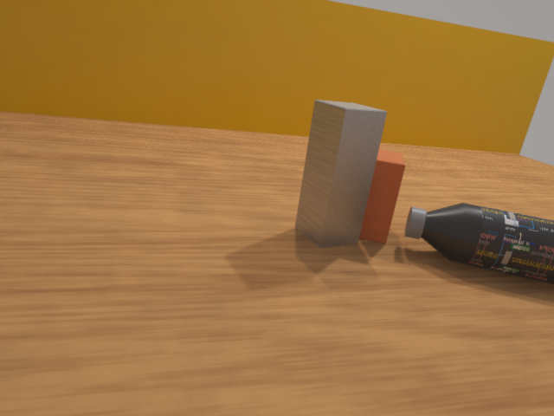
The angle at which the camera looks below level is 21 degrees.
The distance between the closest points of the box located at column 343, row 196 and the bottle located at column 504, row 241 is 1.7 in.
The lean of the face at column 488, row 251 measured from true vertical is 5 degrees.
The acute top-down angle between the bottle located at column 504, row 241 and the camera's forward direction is 77 degrees.
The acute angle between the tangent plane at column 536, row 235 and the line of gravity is 43 degrees.
